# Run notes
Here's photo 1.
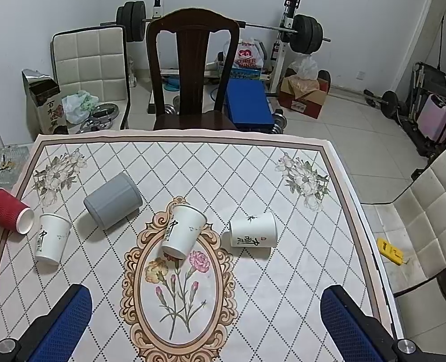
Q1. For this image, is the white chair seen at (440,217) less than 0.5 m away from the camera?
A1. no

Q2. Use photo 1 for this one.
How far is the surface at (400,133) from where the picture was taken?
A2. ~2.481 m

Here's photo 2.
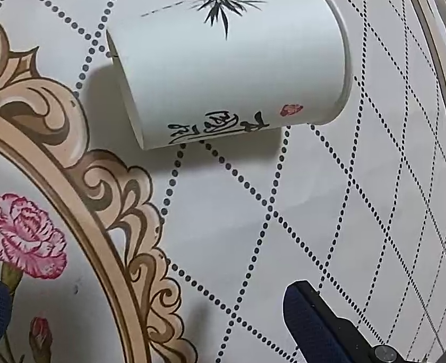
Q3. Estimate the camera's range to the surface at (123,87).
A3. ~0.113 m

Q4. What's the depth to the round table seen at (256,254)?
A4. ~0.183 m

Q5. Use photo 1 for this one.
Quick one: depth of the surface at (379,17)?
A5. ~2.020 m

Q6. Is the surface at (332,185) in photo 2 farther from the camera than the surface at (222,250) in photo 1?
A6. no

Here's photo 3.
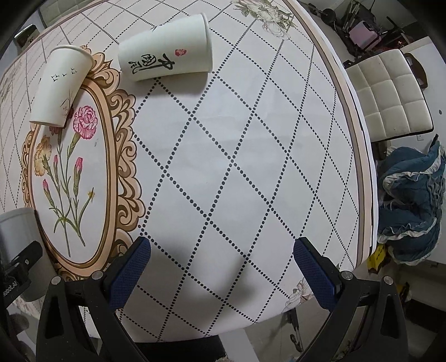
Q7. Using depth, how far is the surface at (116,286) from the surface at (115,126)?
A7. ~0.158 m

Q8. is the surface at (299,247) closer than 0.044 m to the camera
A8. no

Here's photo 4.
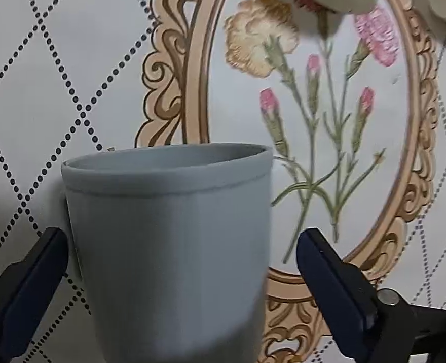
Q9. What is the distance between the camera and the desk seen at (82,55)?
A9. ~0.149 m

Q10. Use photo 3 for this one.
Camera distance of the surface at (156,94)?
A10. ~0.159 m

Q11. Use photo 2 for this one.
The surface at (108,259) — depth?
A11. ~0.149 m

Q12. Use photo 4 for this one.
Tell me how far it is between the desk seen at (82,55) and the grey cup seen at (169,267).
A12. ~0.126 m

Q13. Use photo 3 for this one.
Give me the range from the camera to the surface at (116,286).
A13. ~0.061 m

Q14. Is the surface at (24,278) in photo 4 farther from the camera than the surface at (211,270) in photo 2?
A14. no

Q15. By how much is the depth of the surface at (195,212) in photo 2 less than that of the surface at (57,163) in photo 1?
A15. 0.485 m

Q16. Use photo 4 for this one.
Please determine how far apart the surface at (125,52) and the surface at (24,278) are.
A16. ~0.126 m

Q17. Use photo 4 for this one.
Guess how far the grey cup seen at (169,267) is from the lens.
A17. ~0.093 m

